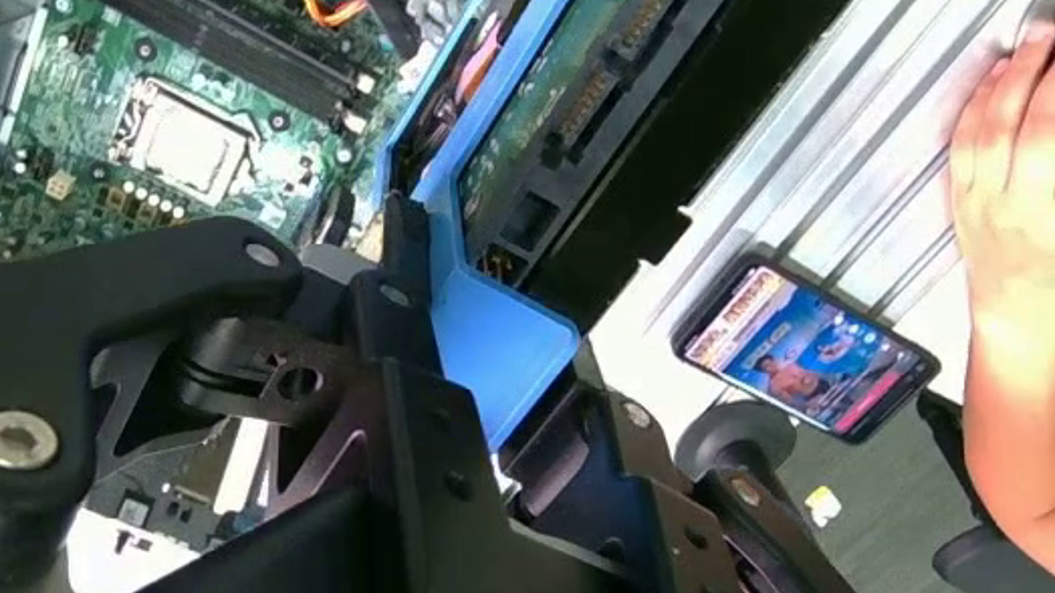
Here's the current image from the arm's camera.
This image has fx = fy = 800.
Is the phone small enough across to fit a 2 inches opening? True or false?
false
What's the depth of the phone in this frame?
19.2 inches.
